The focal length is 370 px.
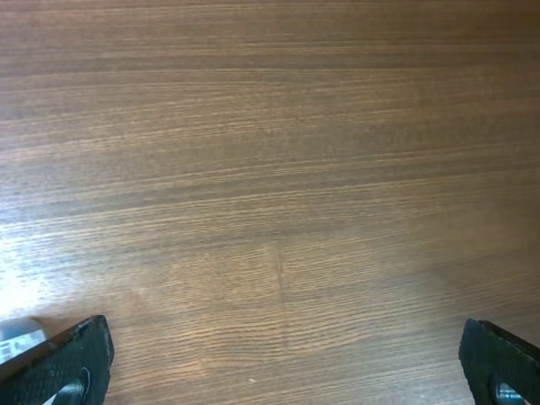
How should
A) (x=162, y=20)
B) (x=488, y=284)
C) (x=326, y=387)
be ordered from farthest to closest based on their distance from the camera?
(x=162, y=20) → (x=488, y=284) → (x=326, y=387)

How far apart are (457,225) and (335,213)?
4.85 inches

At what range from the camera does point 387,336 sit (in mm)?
324

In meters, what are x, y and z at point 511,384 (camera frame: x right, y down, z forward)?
(0.050, 0.038, 0.072)

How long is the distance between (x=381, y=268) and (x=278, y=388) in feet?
0.459

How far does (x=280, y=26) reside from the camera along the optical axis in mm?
372

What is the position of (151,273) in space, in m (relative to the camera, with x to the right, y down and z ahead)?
(-0.101, 0.061, 0.322)

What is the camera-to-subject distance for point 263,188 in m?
0.341

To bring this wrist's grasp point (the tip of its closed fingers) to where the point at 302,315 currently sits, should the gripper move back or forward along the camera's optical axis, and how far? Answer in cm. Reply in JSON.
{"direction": "forward", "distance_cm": 22.8}

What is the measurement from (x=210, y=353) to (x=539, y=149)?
0.390m

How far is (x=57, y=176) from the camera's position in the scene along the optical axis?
0.331 metres

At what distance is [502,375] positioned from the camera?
0.075 metres

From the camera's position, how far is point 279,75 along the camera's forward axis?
362 millimetres

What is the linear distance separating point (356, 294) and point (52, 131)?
0.310 metres

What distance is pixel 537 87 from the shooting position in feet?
1.251

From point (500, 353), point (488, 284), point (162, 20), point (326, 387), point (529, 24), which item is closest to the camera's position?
point (500, 353)

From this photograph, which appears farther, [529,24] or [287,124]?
[529,24]

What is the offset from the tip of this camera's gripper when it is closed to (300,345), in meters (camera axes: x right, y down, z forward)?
(0.021, 0.091, 0.224)

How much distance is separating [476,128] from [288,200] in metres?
0.215

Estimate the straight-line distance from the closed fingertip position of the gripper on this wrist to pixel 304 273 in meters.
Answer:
0.238

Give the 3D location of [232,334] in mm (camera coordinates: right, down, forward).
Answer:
(-32, 114, 317)

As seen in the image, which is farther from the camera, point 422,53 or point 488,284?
point 422,53

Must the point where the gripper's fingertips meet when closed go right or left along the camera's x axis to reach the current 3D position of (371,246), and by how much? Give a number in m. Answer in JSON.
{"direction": "right", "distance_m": 0.090}

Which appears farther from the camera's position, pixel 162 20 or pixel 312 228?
pixel 162 20

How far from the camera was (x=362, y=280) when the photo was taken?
33.2 cm

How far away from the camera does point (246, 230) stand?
1.093ft

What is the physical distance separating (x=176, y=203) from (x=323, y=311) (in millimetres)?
164
